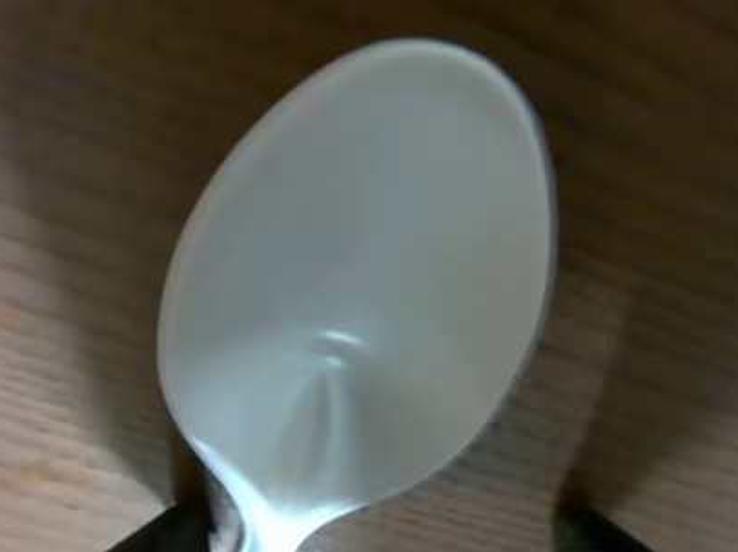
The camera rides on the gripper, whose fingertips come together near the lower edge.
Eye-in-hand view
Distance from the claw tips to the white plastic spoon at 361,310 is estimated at 44 millimeters.
